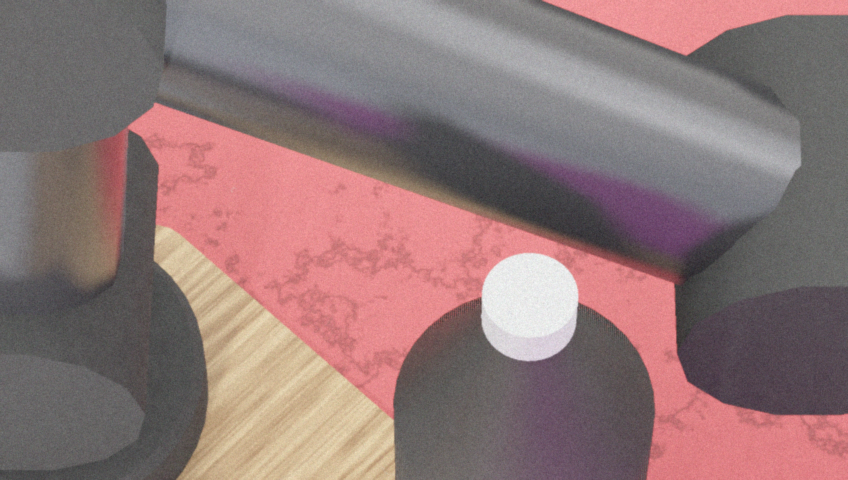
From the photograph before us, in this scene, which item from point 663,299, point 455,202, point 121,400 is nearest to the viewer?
point 455,202

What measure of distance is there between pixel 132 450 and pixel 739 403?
261 millimetres

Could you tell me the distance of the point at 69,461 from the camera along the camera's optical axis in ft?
4.06

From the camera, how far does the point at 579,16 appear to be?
1.08 m

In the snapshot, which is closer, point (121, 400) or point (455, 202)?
point (455, 202)

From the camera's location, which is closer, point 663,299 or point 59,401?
point 59,401

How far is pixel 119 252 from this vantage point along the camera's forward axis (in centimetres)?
118.8

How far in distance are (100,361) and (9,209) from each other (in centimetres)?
9.8

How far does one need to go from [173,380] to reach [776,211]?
0.30m

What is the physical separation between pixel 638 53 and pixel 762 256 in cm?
8.2

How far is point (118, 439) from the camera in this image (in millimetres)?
1218

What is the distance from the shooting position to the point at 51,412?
119.8cm

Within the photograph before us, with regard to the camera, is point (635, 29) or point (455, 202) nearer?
point (455, 202)

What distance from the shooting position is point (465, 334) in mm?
1017

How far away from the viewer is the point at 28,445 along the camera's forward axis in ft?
4.01

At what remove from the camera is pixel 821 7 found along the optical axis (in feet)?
4.63

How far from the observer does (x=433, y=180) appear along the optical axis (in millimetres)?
1057

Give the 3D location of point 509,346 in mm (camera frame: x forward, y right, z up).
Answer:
(986, 27, -33)

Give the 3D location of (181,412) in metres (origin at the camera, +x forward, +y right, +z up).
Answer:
(1.273, -0.098, -0.070)

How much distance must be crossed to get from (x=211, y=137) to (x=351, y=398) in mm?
143

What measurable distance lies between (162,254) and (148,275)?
126 mm

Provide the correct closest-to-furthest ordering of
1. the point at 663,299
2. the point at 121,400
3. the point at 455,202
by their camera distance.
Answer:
the point at 455,202 → the point at 121,400 → the point at 663,299

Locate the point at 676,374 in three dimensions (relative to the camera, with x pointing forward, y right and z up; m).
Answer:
(1.321, 0.106, -0.056)
